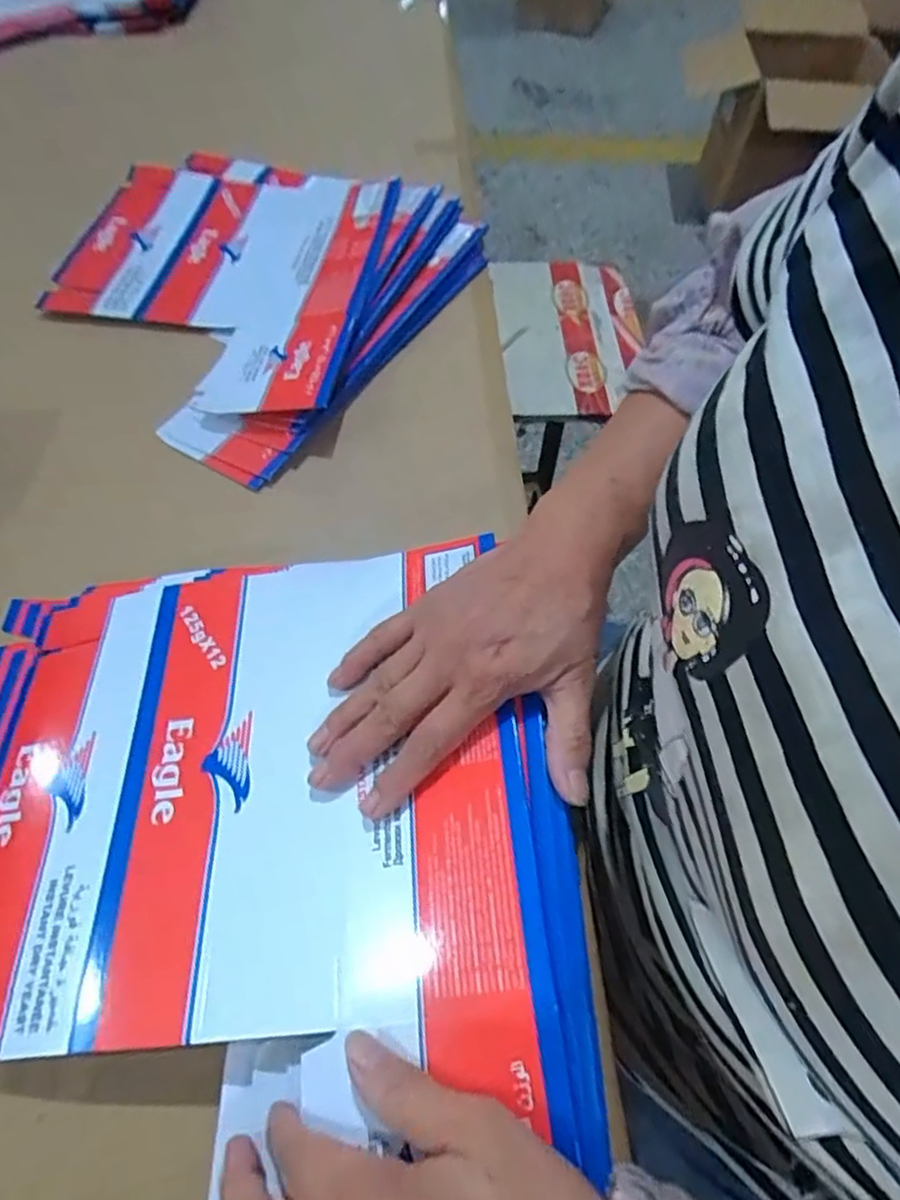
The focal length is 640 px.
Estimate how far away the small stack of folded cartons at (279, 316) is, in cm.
60.3
